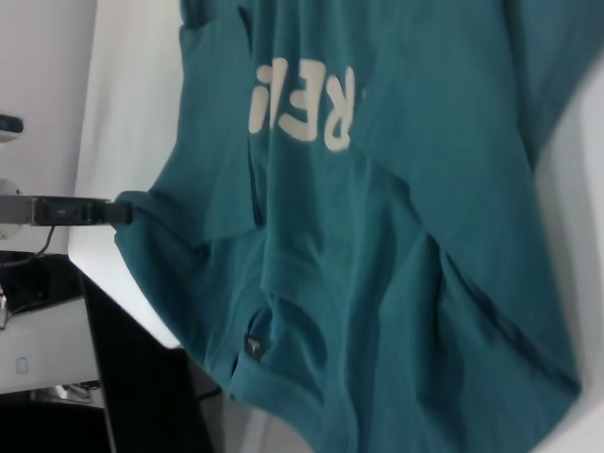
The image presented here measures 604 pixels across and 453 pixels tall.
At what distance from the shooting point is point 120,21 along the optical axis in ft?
2.557

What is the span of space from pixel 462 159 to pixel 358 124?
8.6 cm

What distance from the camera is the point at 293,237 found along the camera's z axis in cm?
39.4

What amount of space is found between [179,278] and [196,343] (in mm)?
64

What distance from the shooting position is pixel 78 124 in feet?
3.219

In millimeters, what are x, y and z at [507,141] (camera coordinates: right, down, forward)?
(92, -41, 265)

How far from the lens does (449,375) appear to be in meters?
0.296

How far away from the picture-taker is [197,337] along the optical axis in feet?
1.617

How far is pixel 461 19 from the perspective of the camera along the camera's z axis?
0.950 ft

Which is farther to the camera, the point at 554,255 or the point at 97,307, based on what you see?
the point at 97,307

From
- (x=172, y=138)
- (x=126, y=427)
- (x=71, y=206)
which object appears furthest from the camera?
(x=126, y=427)

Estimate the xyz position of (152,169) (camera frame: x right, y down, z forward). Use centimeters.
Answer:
(-17.8, -6.9, 65.8)

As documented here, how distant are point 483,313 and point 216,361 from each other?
0.827ft

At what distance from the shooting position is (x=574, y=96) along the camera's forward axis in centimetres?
25.4

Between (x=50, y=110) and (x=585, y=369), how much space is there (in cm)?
92.6

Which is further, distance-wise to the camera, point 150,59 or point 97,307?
point 97,307

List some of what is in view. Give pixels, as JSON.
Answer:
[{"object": "black stand", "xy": [132, 377]}]

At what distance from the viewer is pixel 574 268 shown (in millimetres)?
257
